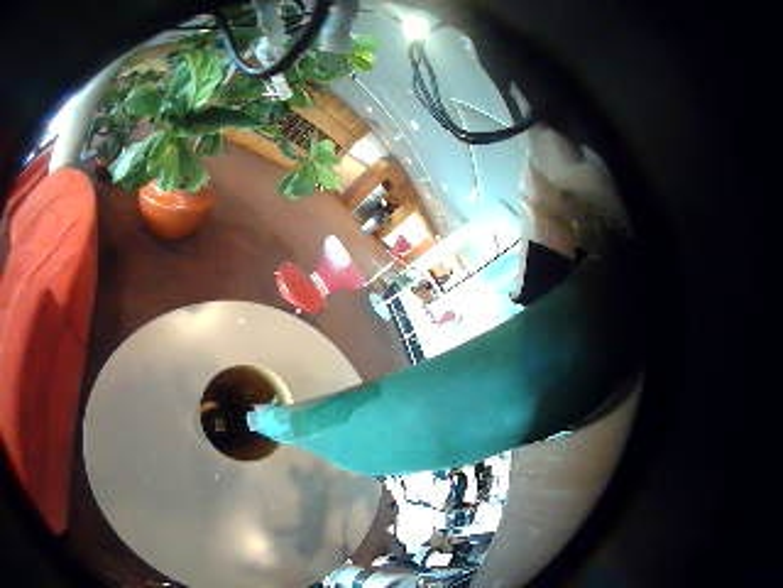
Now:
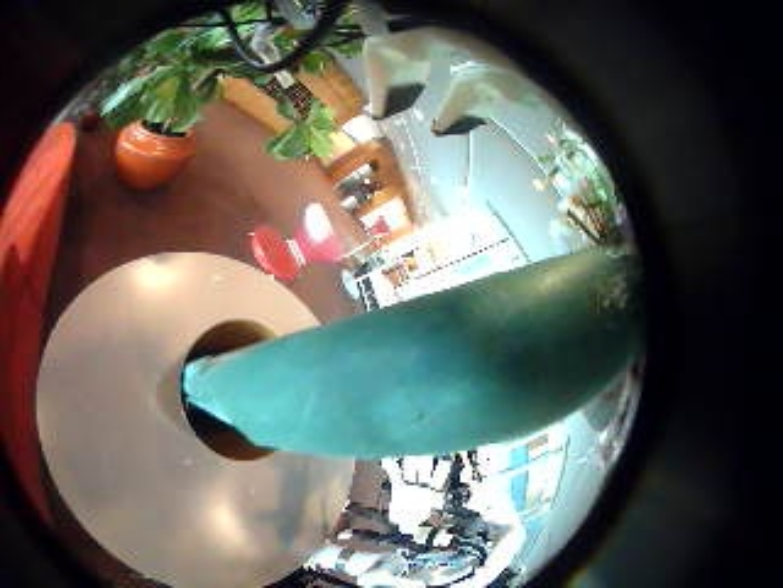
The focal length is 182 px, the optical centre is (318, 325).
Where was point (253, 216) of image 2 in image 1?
[275, 254]
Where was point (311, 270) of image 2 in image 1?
[336, 300]
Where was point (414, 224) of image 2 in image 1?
[436, 235]
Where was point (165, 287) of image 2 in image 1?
[197, 333]
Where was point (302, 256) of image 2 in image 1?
[325, 287]
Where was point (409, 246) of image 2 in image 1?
[435, 258]
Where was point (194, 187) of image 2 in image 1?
[219, 233]
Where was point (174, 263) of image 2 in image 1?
[204, 312]
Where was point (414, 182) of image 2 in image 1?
[428, 194]
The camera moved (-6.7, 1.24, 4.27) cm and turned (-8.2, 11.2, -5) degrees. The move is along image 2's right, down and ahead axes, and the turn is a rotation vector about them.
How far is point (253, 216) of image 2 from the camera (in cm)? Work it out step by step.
Same point in image 1: (275, 254)
Lens distortion: too large to triangulate
Estimated depth ≈ 185.9 cm
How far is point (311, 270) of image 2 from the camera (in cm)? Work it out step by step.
Same point in image 1: (336, 300)
Lens distortion: small
Corrected for the turn = (336, 300) rotated by (8.2, -11.2, 5) degrees = (304, 273)
Shift in x = 304 − 311 = -7 px, too small to triangulate
Estimated depth ≈ 249.0 cm
